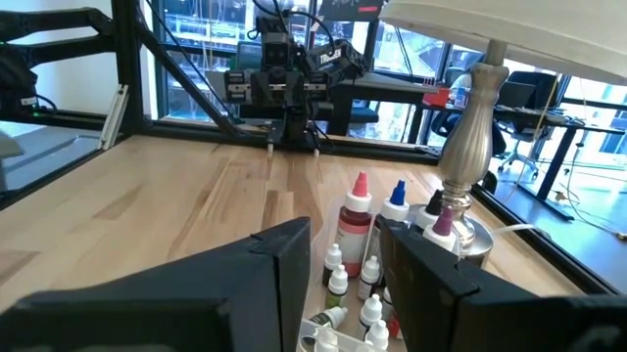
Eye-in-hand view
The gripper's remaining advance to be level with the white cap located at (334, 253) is 16 cm.
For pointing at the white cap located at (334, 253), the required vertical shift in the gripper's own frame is down.
